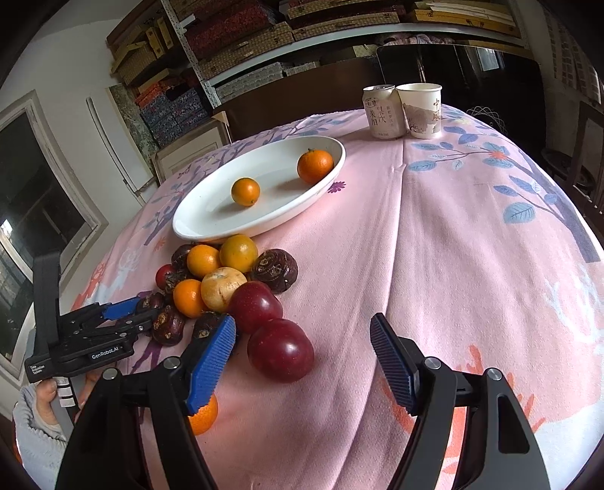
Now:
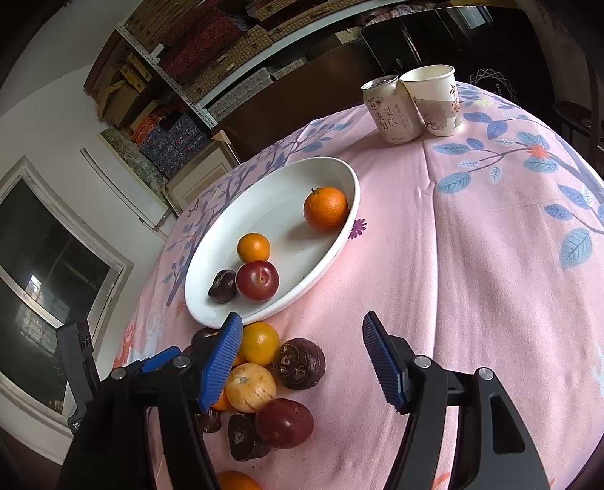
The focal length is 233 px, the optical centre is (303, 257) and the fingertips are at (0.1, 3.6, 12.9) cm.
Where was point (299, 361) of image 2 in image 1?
[277, 260]
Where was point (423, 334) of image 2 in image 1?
[385, 252]
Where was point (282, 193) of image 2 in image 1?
[276, 161]
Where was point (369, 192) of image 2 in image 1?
[352, 166]
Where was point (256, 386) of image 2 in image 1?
[233, 279]
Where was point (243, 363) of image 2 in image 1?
[222, 266]
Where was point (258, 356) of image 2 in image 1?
[238, 261]
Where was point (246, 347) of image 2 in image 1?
[229, 251]
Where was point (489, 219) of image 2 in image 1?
[445, 189]
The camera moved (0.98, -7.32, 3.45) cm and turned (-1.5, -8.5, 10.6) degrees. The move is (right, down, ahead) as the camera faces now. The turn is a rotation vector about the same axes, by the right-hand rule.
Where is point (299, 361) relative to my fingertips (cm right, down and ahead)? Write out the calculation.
Same point in image 1: (277, 260)
Lens distortion: small
Corrected for the turn = (277, 260) rotated by (1.5, 8.5, -10.6) degrees = (312, 255)
Shift in y = 255 − 361 = -106 px
Pixels from centre = 255 − 257 = -2 px
Depth = (focal length × move down − pixels from centre × move ahead) ÷ shift = (233 × (-7.32) − (-2) × 3.45) ÷ (-106) = (-1705.56 − (-6.9)) ÷ (-106) = -1698.66 ÷ (-106) = 16.0 cm
Right of the camera ≈ -0.4 cm
Down from the camera ≈ 7.7 cm
From the fingertips = (right, down, depth) − fingertips = (-0.4, 7.7, 16.0) − (0.1, 3.6, 12.9) = (-0.5, 4.1, 3.1) cm
Is that point where the fingertips would close? no
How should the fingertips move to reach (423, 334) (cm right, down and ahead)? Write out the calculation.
Same point in image 1: (385, 252)
Lens distortion: too large to triangulate
Depth by eye ≈ 13.3 cm
Right of the camera ≈ 7.9 cm
Down from the camera ≈ 5.1 cm
From the fingertips = (right, down, depth) − fingertips = (7.9, 5.1, 13.3) − (0.1, 3.6, 12.9) = (7.8, 1.5, 0.4) cm
Is that point where the fingertips would close? no
